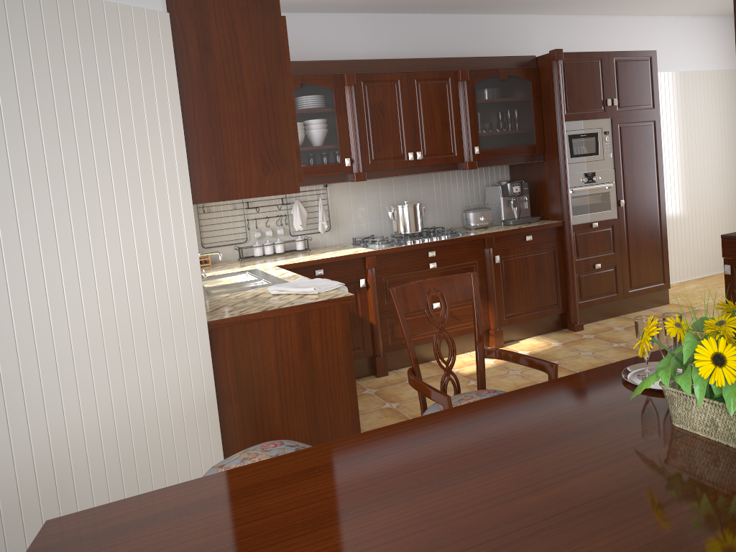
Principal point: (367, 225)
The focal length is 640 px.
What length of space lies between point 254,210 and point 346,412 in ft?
6.58

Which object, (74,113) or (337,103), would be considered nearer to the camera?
(74,113)

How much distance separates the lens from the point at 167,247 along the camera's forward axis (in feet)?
7.25

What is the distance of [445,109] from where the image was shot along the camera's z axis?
4354 mm

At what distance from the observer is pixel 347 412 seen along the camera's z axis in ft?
8.69

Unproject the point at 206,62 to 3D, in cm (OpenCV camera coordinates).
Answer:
(-61, -61, 238)

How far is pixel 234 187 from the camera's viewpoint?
2.44 metres

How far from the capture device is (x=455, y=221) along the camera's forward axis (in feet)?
16.3

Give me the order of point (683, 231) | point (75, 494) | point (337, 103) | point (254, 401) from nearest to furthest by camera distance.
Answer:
1. point (75, 494)
2. point (254, 401)
3. point (337, 103)
4. point (683, 231)

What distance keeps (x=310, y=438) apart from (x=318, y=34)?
114 inches

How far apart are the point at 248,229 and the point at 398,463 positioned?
322 centimetres

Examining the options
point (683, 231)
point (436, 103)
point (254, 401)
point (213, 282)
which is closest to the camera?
point (254, 401)

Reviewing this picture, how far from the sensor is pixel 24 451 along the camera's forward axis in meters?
1.78

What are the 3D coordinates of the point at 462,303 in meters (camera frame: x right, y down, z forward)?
(0.64, 0.54, 4.33)

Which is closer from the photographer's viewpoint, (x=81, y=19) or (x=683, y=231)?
(x=81, y=19)

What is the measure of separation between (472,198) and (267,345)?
288 centimetres

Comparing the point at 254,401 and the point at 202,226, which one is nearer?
the point at 254,401

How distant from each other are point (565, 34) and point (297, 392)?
13.4 feet

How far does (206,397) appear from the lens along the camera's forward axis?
2.33 metres

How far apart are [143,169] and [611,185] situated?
3722mm

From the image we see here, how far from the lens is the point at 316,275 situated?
12.7 feet

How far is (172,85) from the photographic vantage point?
2.25 metres

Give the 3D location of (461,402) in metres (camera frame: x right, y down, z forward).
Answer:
(0.28, 0.53, 1.91)
